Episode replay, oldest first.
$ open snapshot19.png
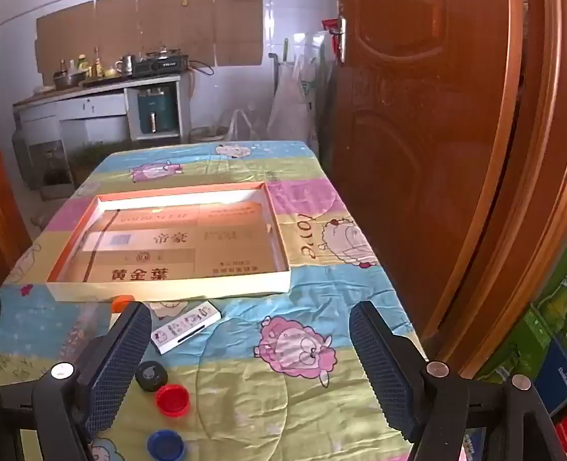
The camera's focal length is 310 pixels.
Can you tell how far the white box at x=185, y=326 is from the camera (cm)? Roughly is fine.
Around 30 cm.
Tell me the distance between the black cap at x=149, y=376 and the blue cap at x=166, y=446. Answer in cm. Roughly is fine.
approx 7 cm
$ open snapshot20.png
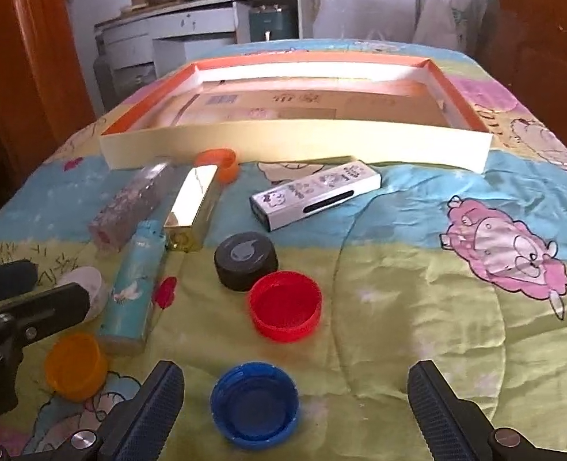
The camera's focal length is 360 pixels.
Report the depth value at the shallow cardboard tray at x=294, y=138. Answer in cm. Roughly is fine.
I'd estimate 24 cm.
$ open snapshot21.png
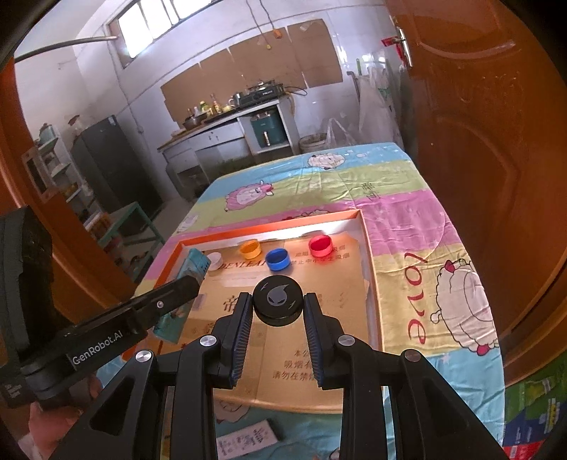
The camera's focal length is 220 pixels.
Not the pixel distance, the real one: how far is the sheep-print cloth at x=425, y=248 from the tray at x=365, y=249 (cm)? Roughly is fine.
About 8 cm apart.
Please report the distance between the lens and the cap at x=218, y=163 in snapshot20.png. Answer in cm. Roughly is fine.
24 cm or so.
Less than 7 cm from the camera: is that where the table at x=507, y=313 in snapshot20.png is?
No.
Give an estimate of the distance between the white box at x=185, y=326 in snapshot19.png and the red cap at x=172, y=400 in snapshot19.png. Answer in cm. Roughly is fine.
About 8 cm.
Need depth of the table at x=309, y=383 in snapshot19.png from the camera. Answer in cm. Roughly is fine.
27 cm, roughly.
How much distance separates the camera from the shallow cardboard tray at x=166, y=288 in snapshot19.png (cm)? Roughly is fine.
Approximately 33 cm.
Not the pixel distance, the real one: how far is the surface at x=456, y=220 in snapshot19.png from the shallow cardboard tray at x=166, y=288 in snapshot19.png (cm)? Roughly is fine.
They're about 56 cm apart.
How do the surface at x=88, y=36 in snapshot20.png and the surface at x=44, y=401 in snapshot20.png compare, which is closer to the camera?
Going with the surface at x=44, y=401 in snapshot20.png.
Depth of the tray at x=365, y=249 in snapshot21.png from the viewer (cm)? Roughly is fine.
I'd say 24 cm.
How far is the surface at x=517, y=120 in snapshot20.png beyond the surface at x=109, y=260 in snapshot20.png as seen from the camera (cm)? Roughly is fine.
The surface at x=517, y=120 in snapshot20.png is 13 cm farther back.
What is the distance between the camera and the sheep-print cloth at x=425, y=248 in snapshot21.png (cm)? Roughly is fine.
The depth is 23 cm.
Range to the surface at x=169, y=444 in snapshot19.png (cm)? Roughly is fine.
Somewhere near 20 cm.
